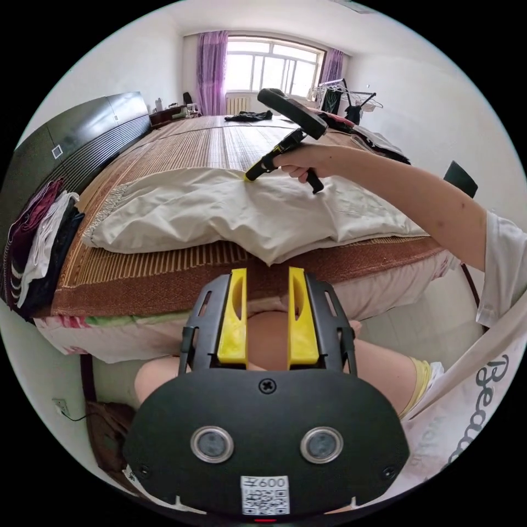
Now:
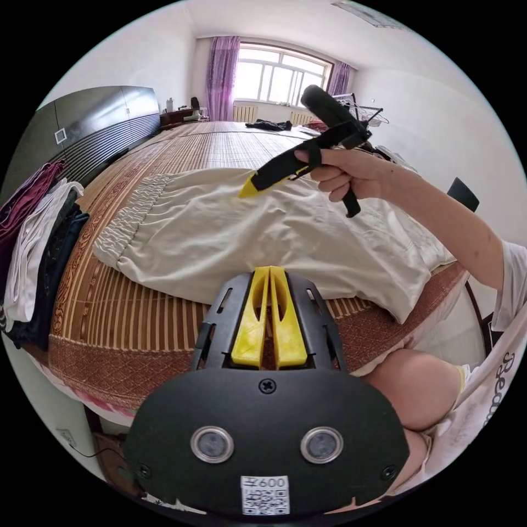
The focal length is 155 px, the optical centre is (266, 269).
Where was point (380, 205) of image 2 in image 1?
hidden
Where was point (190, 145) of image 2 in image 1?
[163, 148]
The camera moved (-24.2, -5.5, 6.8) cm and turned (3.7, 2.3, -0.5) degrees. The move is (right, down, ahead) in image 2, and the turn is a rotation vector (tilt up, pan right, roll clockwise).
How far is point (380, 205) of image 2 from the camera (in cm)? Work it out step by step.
Match in image 1: hidden, so can't triangulate
Estimated depth ~ 41.1 cm
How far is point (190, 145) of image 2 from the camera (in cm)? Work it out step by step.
Match in image 1: (163, 148)
Lens distortion: too large to triangulate
Estimated depth ~ 57.5 cm
